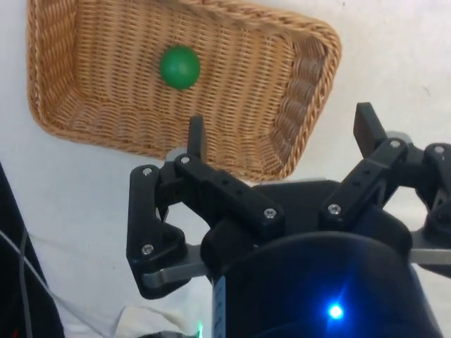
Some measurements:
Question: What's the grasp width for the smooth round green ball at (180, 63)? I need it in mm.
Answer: around 42 millimetres

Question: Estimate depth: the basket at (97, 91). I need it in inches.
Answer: around 19.6 inches

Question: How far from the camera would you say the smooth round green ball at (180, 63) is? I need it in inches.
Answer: around 17.4 inches

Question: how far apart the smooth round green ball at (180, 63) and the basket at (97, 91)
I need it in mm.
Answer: around 117 millimetres

